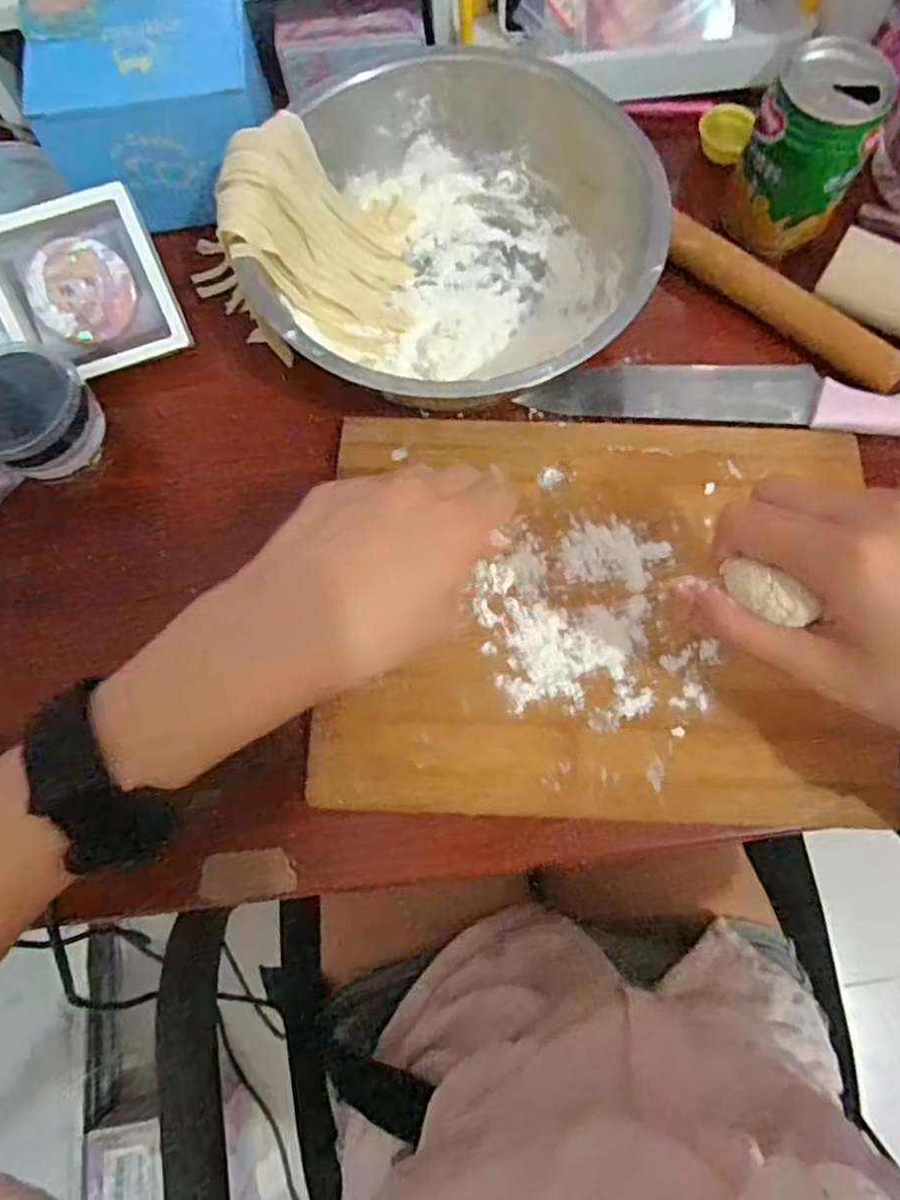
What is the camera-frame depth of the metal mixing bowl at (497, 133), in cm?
39.1
